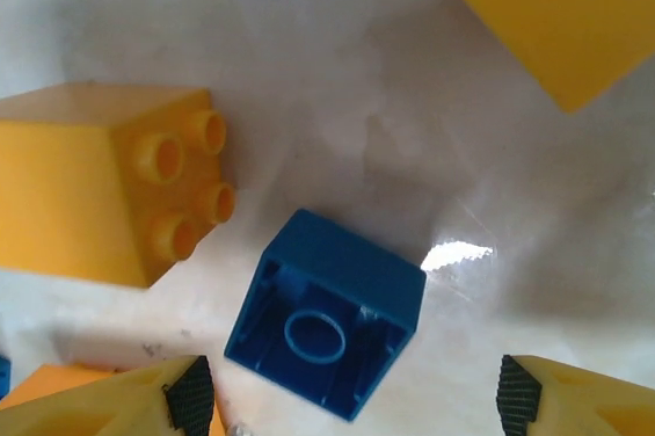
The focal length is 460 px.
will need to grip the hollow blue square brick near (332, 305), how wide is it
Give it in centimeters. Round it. 3 cm
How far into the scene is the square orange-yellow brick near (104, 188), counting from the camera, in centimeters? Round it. 8 cm
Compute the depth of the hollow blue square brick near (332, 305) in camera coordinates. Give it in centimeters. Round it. 9 cm
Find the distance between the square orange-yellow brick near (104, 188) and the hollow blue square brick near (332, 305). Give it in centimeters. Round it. 5 cm
